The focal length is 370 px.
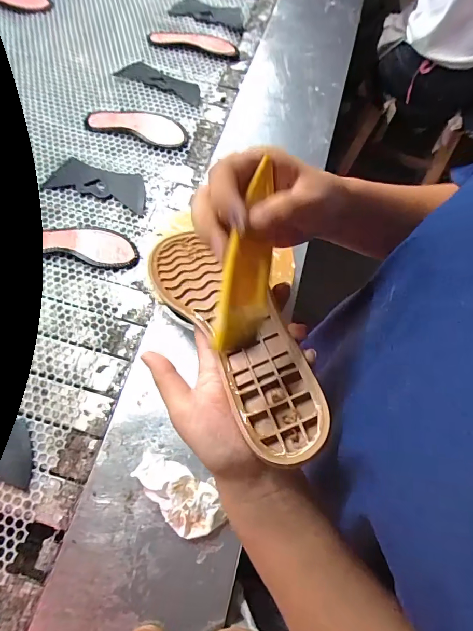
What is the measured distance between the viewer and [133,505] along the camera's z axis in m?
0.52

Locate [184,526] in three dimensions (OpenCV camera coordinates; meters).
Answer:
(-0.070, 0.284, 0.494)

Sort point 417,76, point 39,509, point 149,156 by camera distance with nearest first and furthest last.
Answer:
point 39,509, point 149,156, point 417,76

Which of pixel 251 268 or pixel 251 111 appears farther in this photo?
pixel 251 111

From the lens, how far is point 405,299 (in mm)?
229

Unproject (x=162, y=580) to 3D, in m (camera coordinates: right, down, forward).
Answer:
(-0.099, 0.351, 0.487)

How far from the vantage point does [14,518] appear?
526mm

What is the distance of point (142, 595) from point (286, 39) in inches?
47.26

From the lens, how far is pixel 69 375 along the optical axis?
23.95 inches

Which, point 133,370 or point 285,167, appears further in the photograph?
point 133,370

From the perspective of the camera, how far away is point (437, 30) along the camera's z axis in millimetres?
975

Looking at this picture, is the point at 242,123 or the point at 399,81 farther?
the point at 399,81

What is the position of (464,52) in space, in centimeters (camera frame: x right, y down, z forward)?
(62.8, -72.3, 100.8)

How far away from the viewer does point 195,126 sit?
83.0cm

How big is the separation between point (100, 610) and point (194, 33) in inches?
48.55

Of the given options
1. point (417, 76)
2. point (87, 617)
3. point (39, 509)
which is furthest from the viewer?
point (417, 76)

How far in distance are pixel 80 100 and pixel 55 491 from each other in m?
0.81

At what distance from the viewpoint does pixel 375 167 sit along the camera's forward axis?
1531 mm

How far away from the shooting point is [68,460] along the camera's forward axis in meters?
0.56

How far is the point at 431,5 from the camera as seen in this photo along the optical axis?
3.189 ft

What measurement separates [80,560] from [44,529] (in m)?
0.08

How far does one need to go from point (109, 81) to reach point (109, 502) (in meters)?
0.90

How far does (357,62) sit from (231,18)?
1.518 ft
